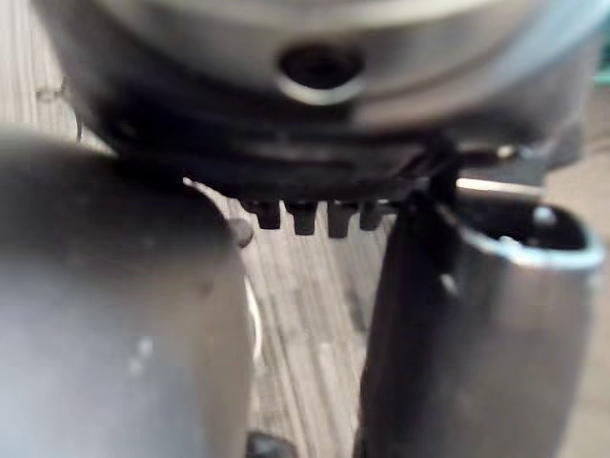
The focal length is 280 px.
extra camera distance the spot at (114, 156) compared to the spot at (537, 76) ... 30 millimetres
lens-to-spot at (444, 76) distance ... 44 millimetres
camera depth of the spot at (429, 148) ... 53 millimetres
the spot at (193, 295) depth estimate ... 66 millimetres
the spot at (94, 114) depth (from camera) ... 56 millimetres
